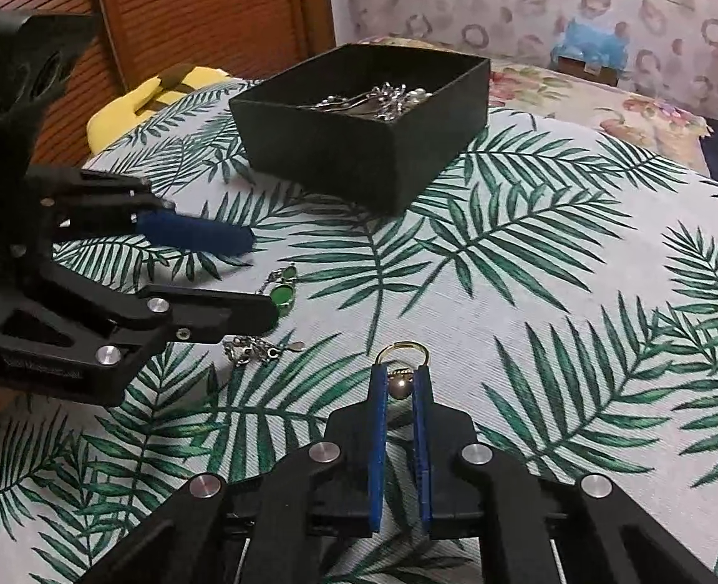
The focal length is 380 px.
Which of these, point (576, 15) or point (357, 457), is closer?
point (357, 457)

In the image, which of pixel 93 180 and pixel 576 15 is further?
pixel 576 15

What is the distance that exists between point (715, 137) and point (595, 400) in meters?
1.303

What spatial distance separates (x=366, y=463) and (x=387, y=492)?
0.048 m

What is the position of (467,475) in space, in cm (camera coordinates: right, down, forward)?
(2.3, 4.0, 7.4)

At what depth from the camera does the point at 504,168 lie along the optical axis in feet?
0.736

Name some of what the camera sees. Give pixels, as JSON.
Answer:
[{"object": "gold ring", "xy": [400, 355]}]

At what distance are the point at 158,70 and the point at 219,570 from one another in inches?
44.08

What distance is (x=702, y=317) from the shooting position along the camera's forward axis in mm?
133

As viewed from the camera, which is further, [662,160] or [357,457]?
[662,160]

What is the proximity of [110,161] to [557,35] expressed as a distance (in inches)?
80.83

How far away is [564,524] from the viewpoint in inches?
2.44

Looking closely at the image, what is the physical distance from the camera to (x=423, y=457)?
0.268 ft

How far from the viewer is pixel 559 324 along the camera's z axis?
0.149 metres

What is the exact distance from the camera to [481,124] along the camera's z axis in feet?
0.814

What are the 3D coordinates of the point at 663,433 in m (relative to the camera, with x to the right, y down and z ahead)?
(0.117, 0.057, 0.107)

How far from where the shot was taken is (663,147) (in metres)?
0.730

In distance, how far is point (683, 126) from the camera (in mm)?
792
